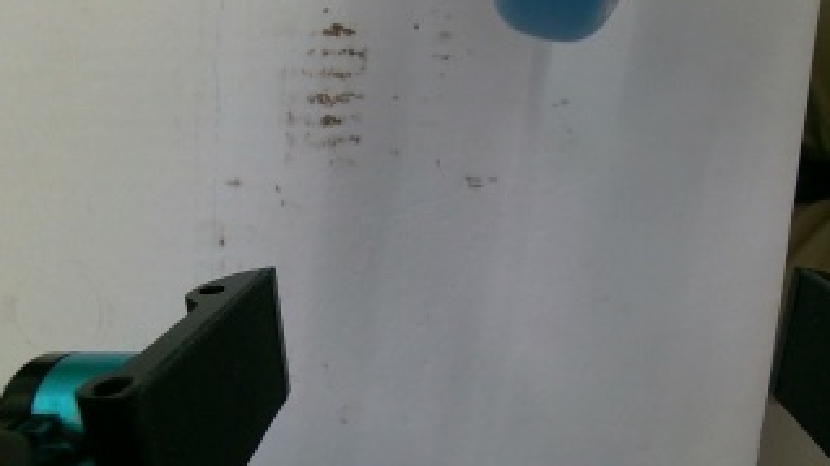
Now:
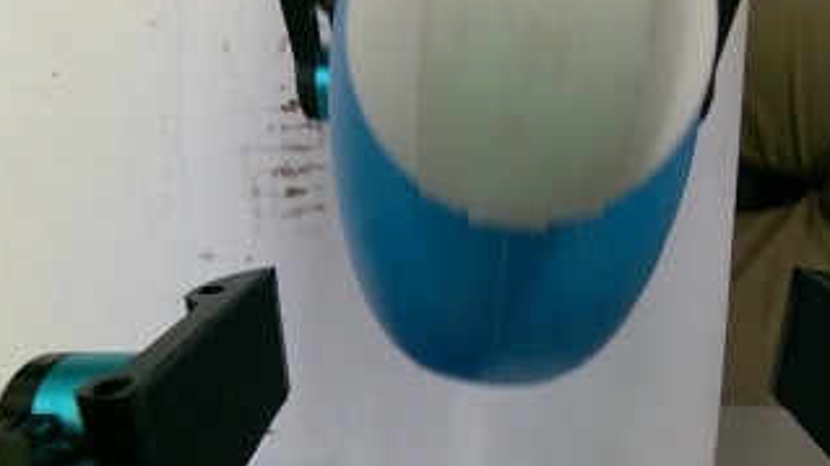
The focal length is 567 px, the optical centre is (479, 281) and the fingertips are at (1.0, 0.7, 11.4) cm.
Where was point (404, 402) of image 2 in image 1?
[428, 352]
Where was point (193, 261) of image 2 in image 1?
[220, 187]
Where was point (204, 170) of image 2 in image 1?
[239, 93]
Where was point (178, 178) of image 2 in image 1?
[211, 99]
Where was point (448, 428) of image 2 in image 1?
[472, 385]
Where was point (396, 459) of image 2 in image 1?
[415, 414]
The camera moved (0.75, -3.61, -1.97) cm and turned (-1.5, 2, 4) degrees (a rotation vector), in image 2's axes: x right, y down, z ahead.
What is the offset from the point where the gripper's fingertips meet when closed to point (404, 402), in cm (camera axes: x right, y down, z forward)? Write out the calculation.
Same point in image 1: (428, 352)
Lens distortion: small
Corrected for the turn = (428, 352) rotated by (1.5, -2, -4) degrees = (413, 341)
Parallax in y = 341 - 402 = -61 px
Pixels from centre = 341 - 281 = 60 px
Depth = (focal length * move down - pixels from centre * move ahead) / parallax = (567 * (-3.61) - 60 * (-1.97)) / (-61) = (-2046.87 - (-118.2)) / (-61) = -1928.67 / (-61) = 31.6 cm
Right of the camera = (x - centre x) * depth / focal length = (404 - 479) * 31.6 / 567 = -4.2 cm
Down from the camera = (y - centre y) * depth / focal length = (402 - 281) * 31.6 / 567 = 6.7 cm
Offset = (right, down, depth) - fingertips = (-4.2, 6.7, 31.6) - (1.0, 0.7, 11.4) = (-5.2, 6.0, 20.2) cm
Between the fingers? no
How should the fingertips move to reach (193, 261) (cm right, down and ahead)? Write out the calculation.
Same point in image 1: (220, 187)
Lens distortion: small
Corrected for the turn = (220, 187) rotated by (1.5, -2, -4) degrees = (188, 189)
Parallax in y = 189 - 261 = -72 px
Pixels from centre = 189 - 281 = -92 px
Depth = (focal length * move down - pixels from centre * move ahead) / parallax = (567 * (-3.61) - (-92) * (-1.97)) / (-72) = (-2046.87 - 181.24) / (-72) = -2228.11 / (-72) = 30.9 cm
Right of the camera = (x - centre x) * depth / focal length = (193 - 479) * 30.9 / 567 = -15.6 cm
Down from the camera = (y - centre y) * depth / focal length = (261 - 281) * 30.9 / 567 = -1.1 cm
Offset = (right, down, depth) - fingertips = (-15.6, -1.1, 30.9) - (1.0, 0.7, 11.4) = (-16.6, -1.8, 19.5) cm
Between the fingers? no
